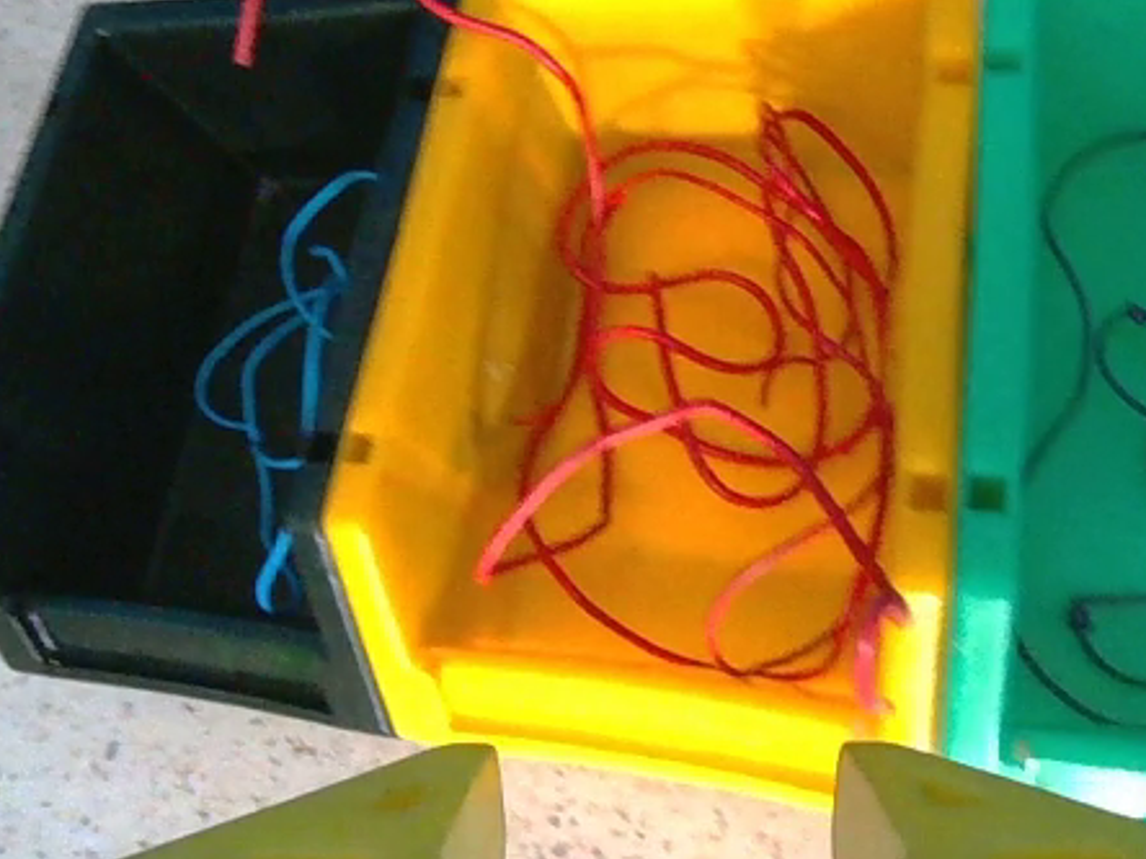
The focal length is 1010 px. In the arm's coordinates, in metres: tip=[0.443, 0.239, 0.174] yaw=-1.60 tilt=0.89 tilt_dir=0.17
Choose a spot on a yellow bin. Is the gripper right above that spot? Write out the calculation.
Yellow bin: pixel (700, 11)
Going straight down, the gripper lands at: (831, 826)
Offset right in the picture ≈ -0.009 m
Offset up in the picture ≈ 0.173 m
Picture right, in the arm's axes = (cos(yaw), sin(yaw)) = (cos(-1.60), sin(-1.60)) = (-0.029, -1.000)
Picture up, in the arm's axes = (-sin(yaw), cos(yaw)) = (1.000, -0.029)
Move = offset right · picture right + offset up · picture up = -0.009 · (-0.029, -1.000) + 0.173 · (1.000, -0.029) = (0.173, 0.004) m
Goal = tip + move = (0.443, 0.239) + (0.173, 0.004) = (0.616, 0.243) m
Length of the move = √(0.173² + 0.004²) = 0.173 m
Lined up (within 0.02 m)? 0.173 ≥ 0.02, so no
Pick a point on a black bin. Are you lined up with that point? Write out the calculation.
Black bin: pixel (107, 205)
Going straight down, the gripper lands at: (831, 826)
Offset right in the picture ≈ -0.183 m
Offset up in the picture ≈ 0.163 m
Picture right, in the arm's axes = (cos(yaw), sin(yaw)) = (cos(-1.60), sin(-1.60)) = (-0.029, -1.000)
Picture up, in the arm's axes = (-sin(yaw), cos(yaw)) = (1.000, -0.029)
Move = offset right · picture right + offset up · picture up = -0.183 · (-0.029, -1.000) + 0.163 · (1.000, -0.029) = (0.168, 0.178) m
Goal = tip + move = (0.443, 0.239) + (0.168, 0.178) = (0.611, 0.417) m
Length of the move = √(0.168² + 0.178²) = 0.245 m
Lined up (within 0.02 m)? 0.245 ≥ 0.02, so no
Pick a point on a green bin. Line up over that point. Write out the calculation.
Green bin: pixel (1113, 24)
Going straight down, the gripper lands at: (831, 826)
Offset right in the picture ≈ 0.081 m
Offset up in the picture ≈ 0.164 m
Picture right, in the arm's axes = (cos(yaw), sin(yaw)) = (cos(-1.60), sin(-1.60)) = (-0.029, -1.000)
Picture up, in the arm's axes = (-sin(yaw), cos(yaw)) = (1.000, -0.029)
Move = offset right · picture right + offset up · picture up = 0.081 · (-0.029, -1.000) + 0.164 · (1.000, -0.029) = (0.162, -0.086) m
Goal = tip + move = (0.443, 0.239) + (0.162, -0.086) = (0.605, 0.153) m
Length of the move = √(0.162² + (-0.086)²) = 0.183 m
Lined up before the move (within 0.02 m)? 0.183 ≥ 0.02, so no
